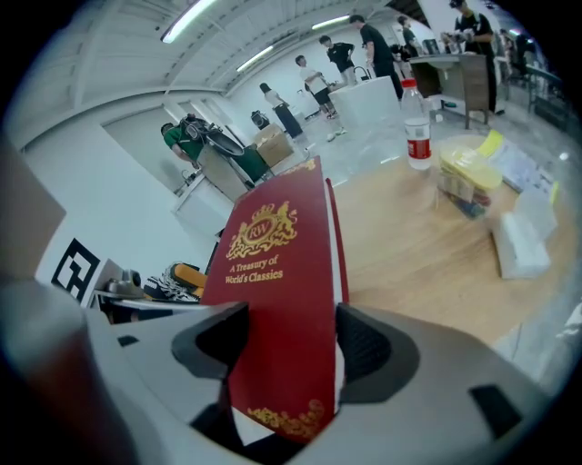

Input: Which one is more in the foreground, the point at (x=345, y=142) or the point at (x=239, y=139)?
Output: the point at (x=345, y=142)
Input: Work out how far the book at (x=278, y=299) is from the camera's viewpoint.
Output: 10.7 centimetres
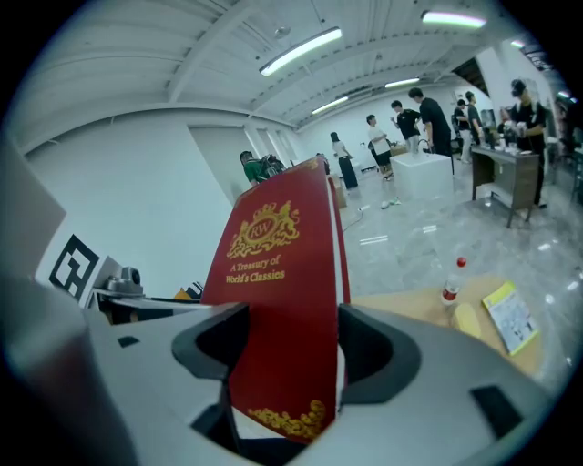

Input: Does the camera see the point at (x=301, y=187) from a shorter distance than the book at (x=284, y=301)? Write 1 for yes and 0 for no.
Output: 0
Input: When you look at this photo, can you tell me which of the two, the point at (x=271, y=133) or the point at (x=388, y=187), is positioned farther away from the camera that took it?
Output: the point at (x=271, y=133)
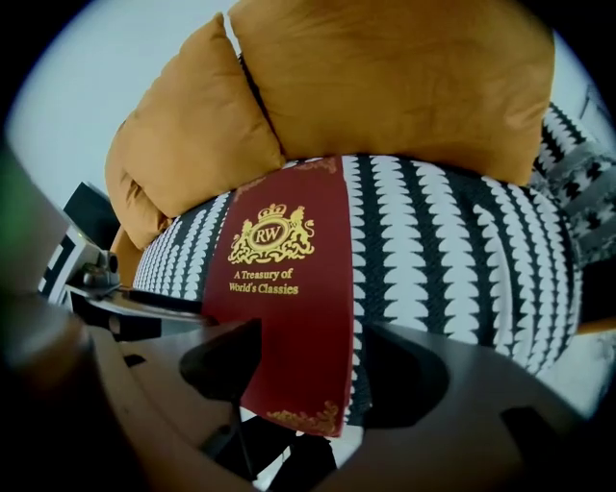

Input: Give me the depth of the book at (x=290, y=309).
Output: 10.6 centimetres
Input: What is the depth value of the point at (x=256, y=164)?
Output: 26.2 centimetres
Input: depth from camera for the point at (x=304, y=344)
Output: 9.3 centimetres
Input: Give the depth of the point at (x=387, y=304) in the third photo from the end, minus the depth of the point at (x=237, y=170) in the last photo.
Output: -8.7 centimetres
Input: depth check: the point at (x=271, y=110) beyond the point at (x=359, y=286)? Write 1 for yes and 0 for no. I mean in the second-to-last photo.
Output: 1
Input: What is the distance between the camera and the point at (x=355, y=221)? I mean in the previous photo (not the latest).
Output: 207.7 centimetres
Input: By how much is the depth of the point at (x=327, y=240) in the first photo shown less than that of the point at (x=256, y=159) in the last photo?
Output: 14.1 centimetres
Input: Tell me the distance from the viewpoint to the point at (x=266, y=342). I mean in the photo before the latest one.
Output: 9.4 centimetres
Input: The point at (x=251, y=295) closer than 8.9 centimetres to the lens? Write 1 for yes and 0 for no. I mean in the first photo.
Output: 0
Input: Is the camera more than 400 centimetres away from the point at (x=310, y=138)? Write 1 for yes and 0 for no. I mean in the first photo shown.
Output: 0
